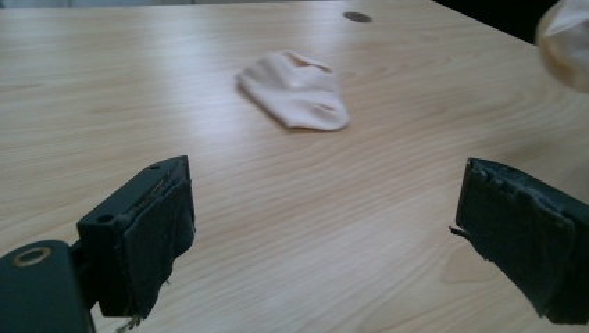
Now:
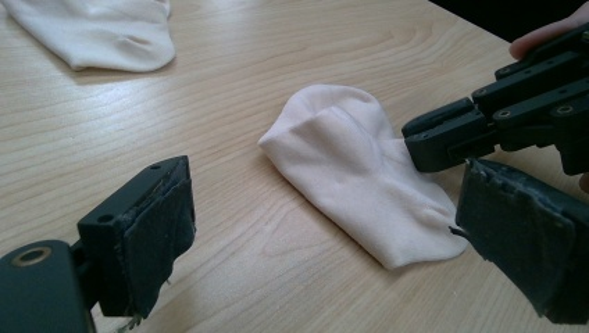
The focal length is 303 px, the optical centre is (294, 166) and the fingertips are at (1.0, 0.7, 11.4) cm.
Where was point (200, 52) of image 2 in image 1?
[362, 114]
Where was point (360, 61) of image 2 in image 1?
[495, 123]
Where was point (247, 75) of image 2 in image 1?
[403, 135]
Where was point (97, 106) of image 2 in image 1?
[307, 156]
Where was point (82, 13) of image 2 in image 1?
[289, 87]
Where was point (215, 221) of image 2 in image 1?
[400, 253]
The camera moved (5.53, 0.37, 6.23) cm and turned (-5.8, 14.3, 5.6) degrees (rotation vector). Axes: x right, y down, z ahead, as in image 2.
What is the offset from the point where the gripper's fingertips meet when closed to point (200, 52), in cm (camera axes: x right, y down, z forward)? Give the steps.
In image 1: (362, 114)
Lens distortion: small
Without the rotation = (362, 114) rotated by (5.8, -14.3, -5.6) degrees = (279, 80)
Shift in x = 279 − 200 = 79 px
Pixels from centre = 279 − 294 = -15 px
Depth = (focal length × move right − pixels from centre × move ahead) / shift = (303 × 5.53 − (-15) × 6.23) / 79 = (1675.59 − (-93.45)) / 79 = 1769.04 / 79 = 22.4 cm
Right of the camera ≈ -7.0 cm
Down from the camera ≈ -8.6 cm
From the fingertips = (right, down, depth) − fingertips = (-7.0, -8.6, 22.4) − (1.0, 0.7, 11.4) = (-8.0, -9.3, 11.0) cm
Would closing now pinch that exact spot? no
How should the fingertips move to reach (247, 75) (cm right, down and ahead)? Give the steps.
In image 1: (403, 135)
Lens distortion: small
Without the rotation = (403, 135) rotated by (5.8, -14.3, -5.6) degrees = (319, 99)
Shift in x = 319 − 247 = 72 px
Pixels from centre = 319 − 294 = 25 px
Depth = (focal length × move right − pixels from centre × move ahead) / shift = (303 × 5.53 − 25 × 6.23) / 72 = (1675.59 − 155.75) / 72 = 1519.84 / 72 = 21.1 cm
Right of the camera = (x − centre x) × depth / focal length = (247 − 294) × 21.1 / 303 = -3.3 cm
Down from the camera = (y − centre y) × depth / focal length = (75 − 166) × 21.1 / 303 = -6.3 cm
From the fingertips = (right, down, depth) − fingertips = (-3.3, -6.3, 21.1) − (1.0, 0.7, 11.4) = (-4.3, -7.0, 9.7) cm
Would closing now pinch that exact spot? no
